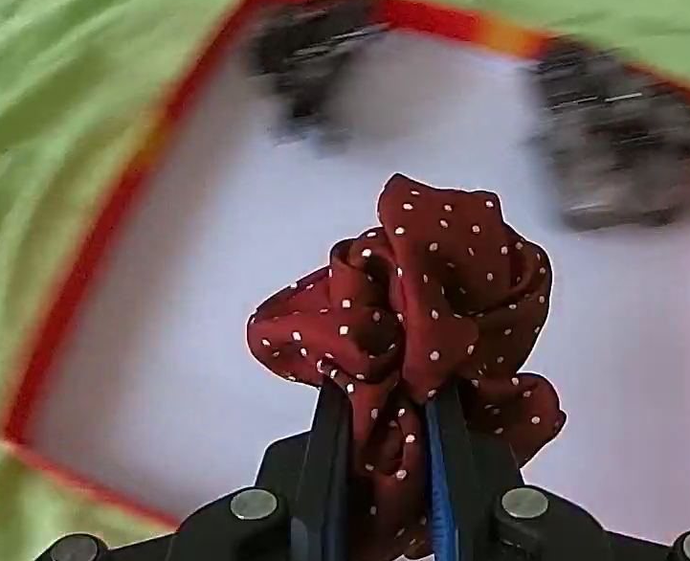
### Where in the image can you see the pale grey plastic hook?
not found

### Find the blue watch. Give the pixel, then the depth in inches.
not visible

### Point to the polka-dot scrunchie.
x=414, y=297

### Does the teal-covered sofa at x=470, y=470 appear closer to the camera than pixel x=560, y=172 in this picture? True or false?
not found

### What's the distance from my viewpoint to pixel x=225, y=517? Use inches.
3.2

